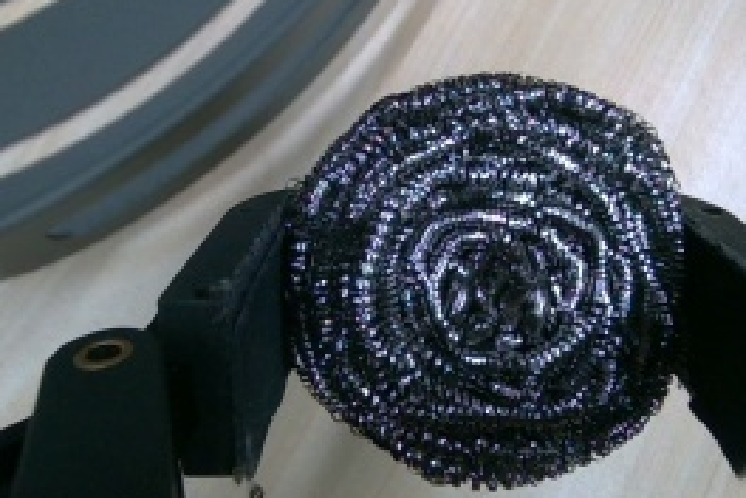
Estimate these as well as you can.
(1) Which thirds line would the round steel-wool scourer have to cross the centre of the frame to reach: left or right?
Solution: Left
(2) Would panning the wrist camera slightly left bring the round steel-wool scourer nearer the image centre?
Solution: No
